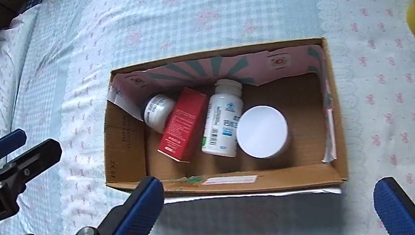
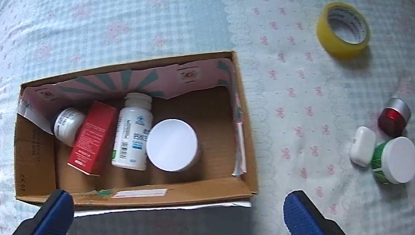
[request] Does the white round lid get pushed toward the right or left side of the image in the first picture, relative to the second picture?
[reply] Right
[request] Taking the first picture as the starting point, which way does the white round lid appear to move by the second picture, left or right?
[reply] Left
